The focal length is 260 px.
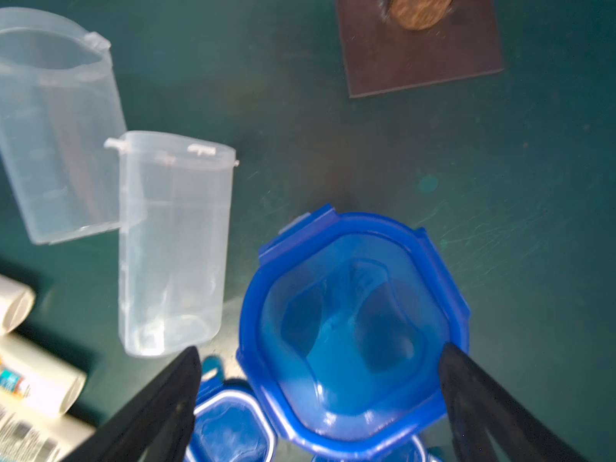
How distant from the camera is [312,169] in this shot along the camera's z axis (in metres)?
0.24

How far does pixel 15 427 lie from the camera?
0.23 m

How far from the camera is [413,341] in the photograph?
0.10 m

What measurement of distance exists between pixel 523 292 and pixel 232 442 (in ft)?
0.99

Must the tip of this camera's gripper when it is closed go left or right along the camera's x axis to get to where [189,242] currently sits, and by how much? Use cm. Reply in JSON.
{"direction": "left", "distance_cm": 8.7}

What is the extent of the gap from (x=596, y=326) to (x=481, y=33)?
279 mm

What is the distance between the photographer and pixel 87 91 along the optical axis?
0.637ft

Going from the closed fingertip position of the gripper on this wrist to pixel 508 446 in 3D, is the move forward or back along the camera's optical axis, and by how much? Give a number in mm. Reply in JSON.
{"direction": "back", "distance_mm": 34}

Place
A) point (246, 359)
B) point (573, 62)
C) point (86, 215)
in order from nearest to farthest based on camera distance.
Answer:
point (246, 359)
point (86, 215)
point (573, 62)

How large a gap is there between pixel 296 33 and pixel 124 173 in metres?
0.19

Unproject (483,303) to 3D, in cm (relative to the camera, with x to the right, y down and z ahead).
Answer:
(16.6, 6.3, 24.3)

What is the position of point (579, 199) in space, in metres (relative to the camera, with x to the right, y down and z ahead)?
(0.257, -0.028, 0.236)

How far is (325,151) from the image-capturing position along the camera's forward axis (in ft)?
0.79

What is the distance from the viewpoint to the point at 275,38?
23.8cm

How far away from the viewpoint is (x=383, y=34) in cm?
23.2

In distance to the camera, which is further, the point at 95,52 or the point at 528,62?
the point at 528,62

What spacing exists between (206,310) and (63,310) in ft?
0.54

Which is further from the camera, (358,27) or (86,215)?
(358,27)

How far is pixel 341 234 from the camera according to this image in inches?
3.97

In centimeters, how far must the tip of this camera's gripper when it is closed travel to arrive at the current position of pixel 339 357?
1.1

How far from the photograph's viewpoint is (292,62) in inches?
9.38

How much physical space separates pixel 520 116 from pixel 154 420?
0.33 metres

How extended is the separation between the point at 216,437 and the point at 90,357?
13.8 cm

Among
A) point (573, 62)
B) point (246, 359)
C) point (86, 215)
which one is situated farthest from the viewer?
point (573, 62)

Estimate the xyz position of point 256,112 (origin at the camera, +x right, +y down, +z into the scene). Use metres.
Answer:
(-0.048, -0.106, 0.241)

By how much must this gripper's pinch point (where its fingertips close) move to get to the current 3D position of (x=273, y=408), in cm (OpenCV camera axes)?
(-1.6, 1.5, 0.2)
